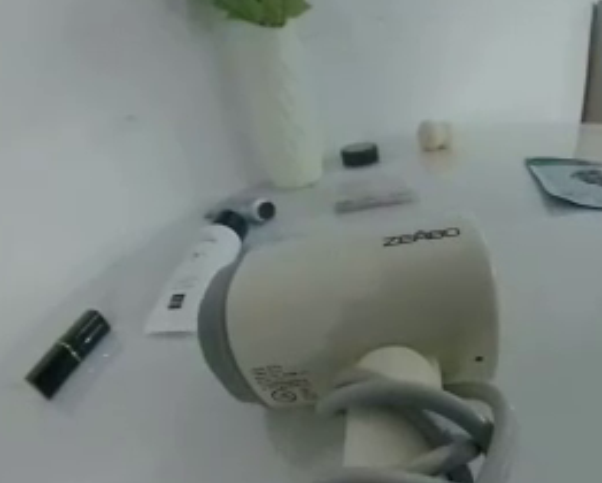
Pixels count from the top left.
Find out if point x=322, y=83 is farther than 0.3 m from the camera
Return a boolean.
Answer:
True
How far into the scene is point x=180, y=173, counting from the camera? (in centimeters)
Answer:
42.3 cm or so.
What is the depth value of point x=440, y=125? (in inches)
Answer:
I'd say 17.7 in.
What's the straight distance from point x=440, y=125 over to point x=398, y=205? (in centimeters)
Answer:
About 19.1 cm, straight-line.
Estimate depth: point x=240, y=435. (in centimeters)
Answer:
That's 15.9 cm.
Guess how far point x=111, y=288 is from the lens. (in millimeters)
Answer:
Roughly 343 mm.
